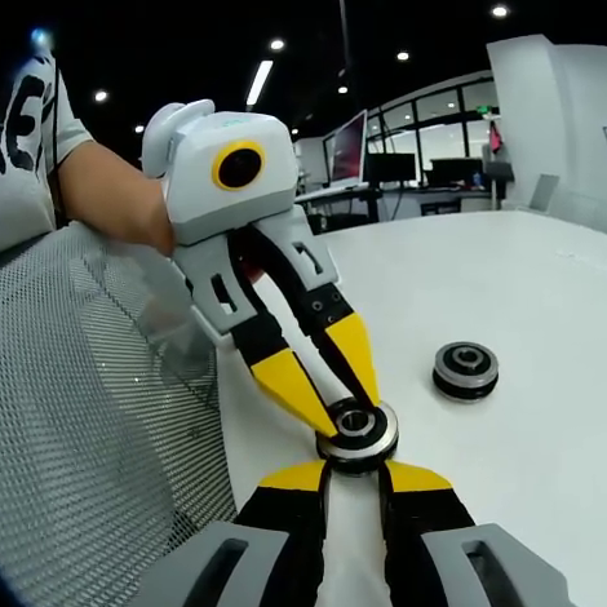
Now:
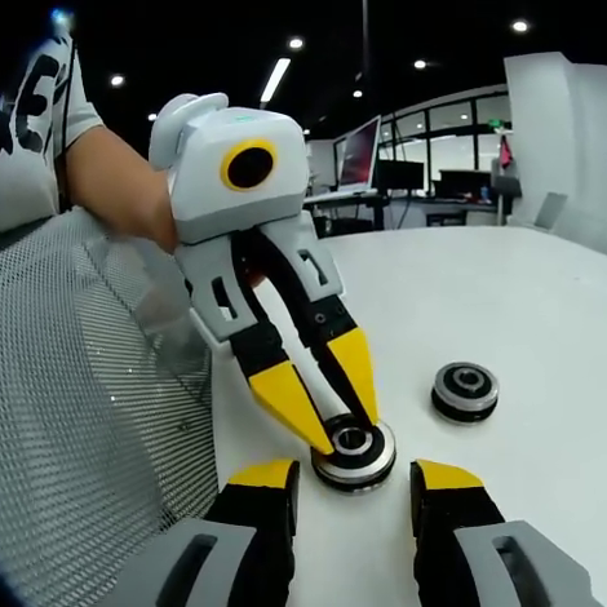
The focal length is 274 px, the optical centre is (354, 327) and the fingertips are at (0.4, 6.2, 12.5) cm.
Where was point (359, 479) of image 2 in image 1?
[363, 459]
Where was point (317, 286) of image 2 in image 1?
[312, 275]
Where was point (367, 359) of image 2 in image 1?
[366, 343]
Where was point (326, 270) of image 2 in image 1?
[320, 260]
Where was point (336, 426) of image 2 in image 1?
[339, 410]
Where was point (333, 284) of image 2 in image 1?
[329, 273]
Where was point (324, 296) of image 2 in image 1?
[320, 284]
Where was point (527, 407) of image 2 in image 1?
[526, 384]
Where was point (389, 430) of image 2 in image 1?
[391, 411]
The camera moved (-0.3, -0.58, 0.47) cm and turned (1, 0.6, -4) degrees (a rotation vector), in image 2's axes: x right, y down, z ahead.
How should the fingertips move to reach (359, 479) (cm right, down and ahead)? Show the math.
Match in image 1: (363, 459)
Lens distortion: too large to triangulate
Depth ~ 10.8 cm
Right of the camera ~ 0.2 cm
Down from the camera ~ 6.7 cm
Offset = (right, down, depth) - fingertips = (0.2, 6.7, 10.8) - (0.4, 6.2, 12.5) = (-0.2, 0.5, -1.7) cm
Between the fingers? yes
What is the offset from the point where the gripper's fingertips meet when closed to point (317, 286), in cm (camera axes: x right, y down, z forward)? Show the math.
Match in image 1: (312, 275)
Lens distortion: small
Without the rotation = (312, 275) rotated by (-1, -0.6, 4) degrees = (313, 277)
Disparity in y = 277 - 286 = -9 px, too small to triangulate
Depth ~ 13.8 cm
Right of the camera = (x - centre x) * depth / focal length = (317 - 354) * 13.8 / 274 = -1.9 cm
Down from the camera = (y - centre y) * depth / focal length = (286 - 327) * 13.8 / 274 = -2.1 cm
Offset = (right, down, depth) - fingertips = (-1.9, -2.1, 13.8) - (0.4, 6.2, 12.5) = (-2.3, -8.3, 1.3) cm
Between the fingers? no
